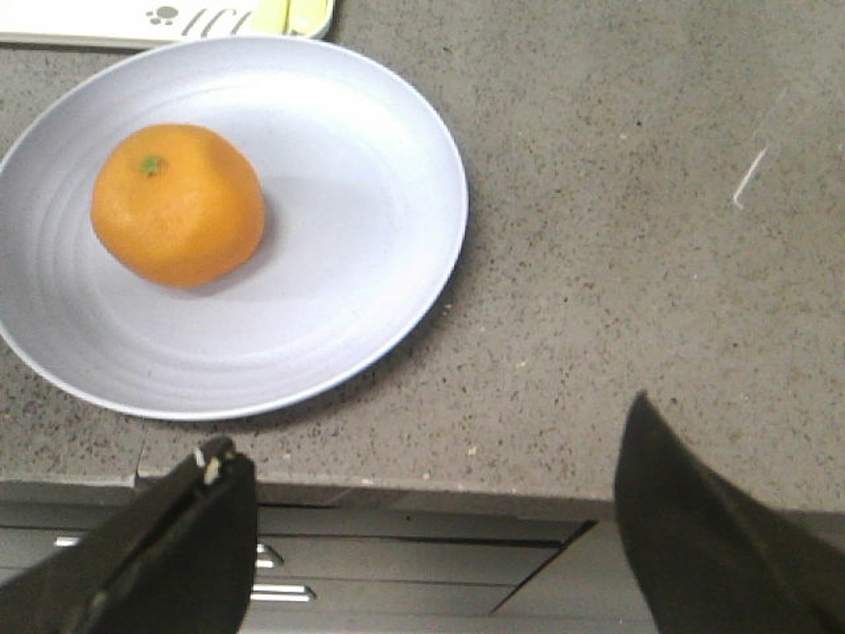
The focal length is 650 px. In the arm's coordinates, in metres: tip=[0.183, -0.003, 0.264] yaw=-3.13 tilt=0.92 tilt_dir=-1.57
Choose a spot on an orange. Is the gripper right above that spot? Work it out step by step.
Orange: pixel (177, 204)
Spot straight below the gripper: (434, 605)
Offset right in the picture ~ -0.103 m
Offset up in the picture ~ 0.146 m
Picture right, in the arm's axes = (cos(yaw), sin(yaw)) = (cos(-3.13), sin(-3.13)) = (-1.000, -0.012)
Picture up, in the arm's axes = (-sin(yaw), cos(yaw)) = (0.012, -1.000)
Move = offset right * picture right + offset up * picture up = -0.103 * (-1.000, -0.012) + 0.146 * (0.012, -1.000) = (0.105, -0.145) m
Target = tip + move = (0.183, -0.003) + (0.105, -0.145) = (0.288, -0.148) m
Distance to move = sqrt(0.105**2 + (-0.145)**2) = 0.179 m
Lined up (within 0.02 m)? 0.179 >= 0.02, so no
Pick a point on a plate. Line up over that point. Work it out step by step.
Plate: pixel (357, 161)
Spot straight below the gripper: (434, 605)
Offset right in the picture ~ -0.036 m
Offset up in the picture ~ 0.219 m
Picture right, in the arm's axes = (cos(yaw), sin(yaw)) = (cos(-3.13), sin(-3.13)) = (-1.000, -0.012)
Picture up, in the arm's axes = (-sin(yaw), cos(yaw)) = (0.012, -1.000)
Move = offset right * picture right + offset up * picture up = -0.036 * (-1.000, -0.012) + 0.219 * (0.012, -1.000) = (0.039, -0.219) m
Target = tip + move = (0.183, -0.003) + (0.039, -0.219) = (0.222, -0.222) m
Distance to move = sqrt(0.039**2 + (-0.219)**2) = 0.222 m
Lined up before moving (within 0.02 m)? 0.222 >= 0.02, so no
